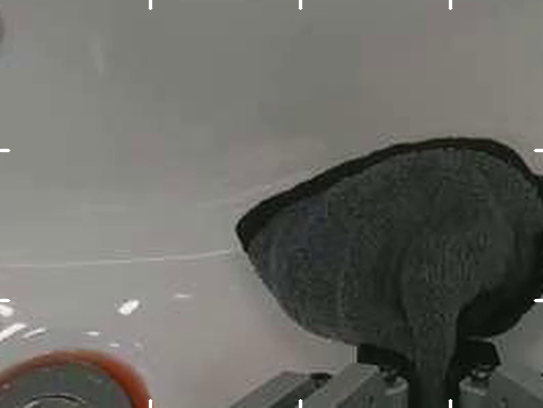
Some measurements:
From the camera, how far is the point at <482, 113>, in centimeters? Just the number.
22.2
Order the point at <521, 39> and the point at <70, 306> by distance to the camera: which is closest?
point at <521, 39>
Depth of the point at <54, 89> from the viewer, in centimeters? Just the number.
23.5
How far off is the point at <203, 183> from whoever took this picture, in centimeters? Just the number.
25.7
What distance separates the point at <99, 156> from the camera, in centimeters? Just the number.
25.3
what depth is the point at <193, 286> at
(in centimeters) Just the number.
27.0
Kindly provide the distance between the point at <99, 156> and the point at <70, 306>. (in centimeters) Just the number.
5.6
